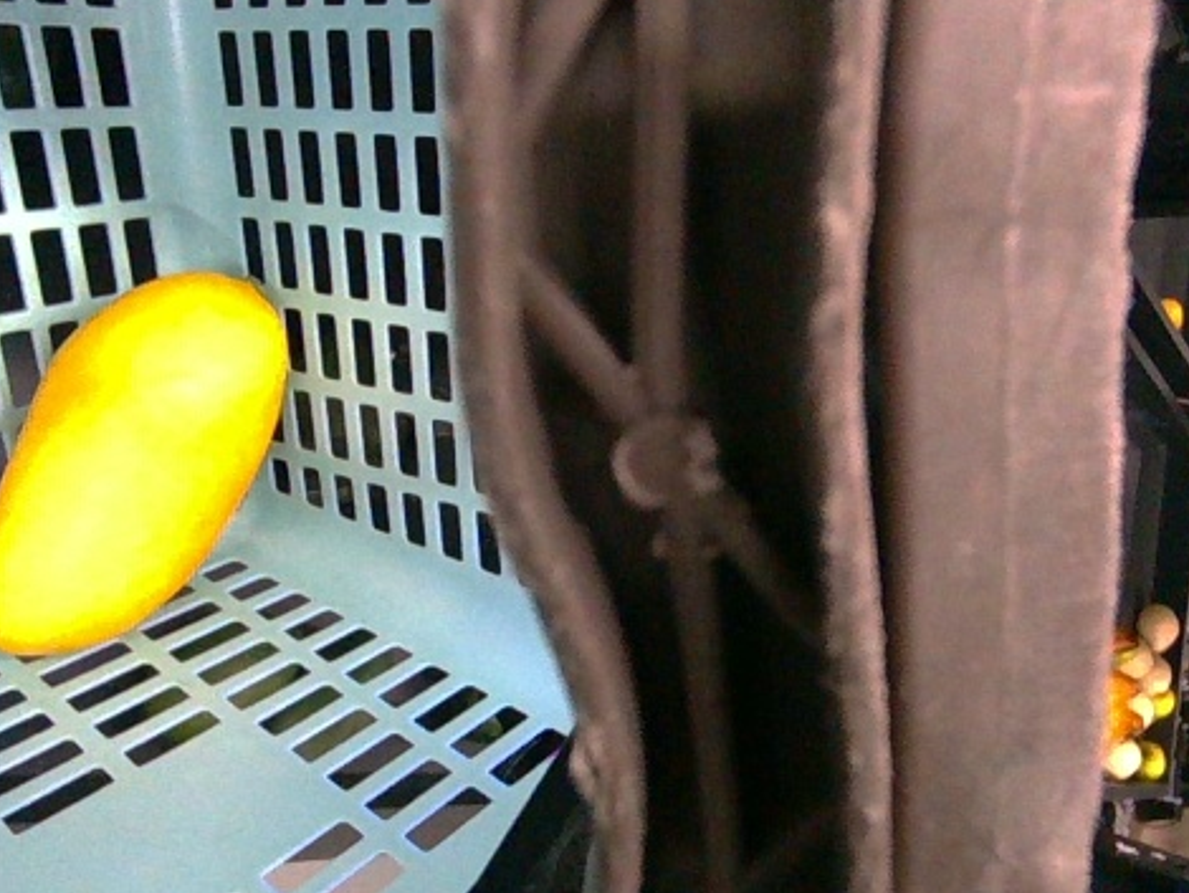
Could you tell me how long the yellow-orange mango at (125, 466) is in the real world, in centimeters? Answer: 11.3cm
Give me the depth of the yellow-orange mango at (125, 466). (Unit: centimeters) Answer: 26.6cm
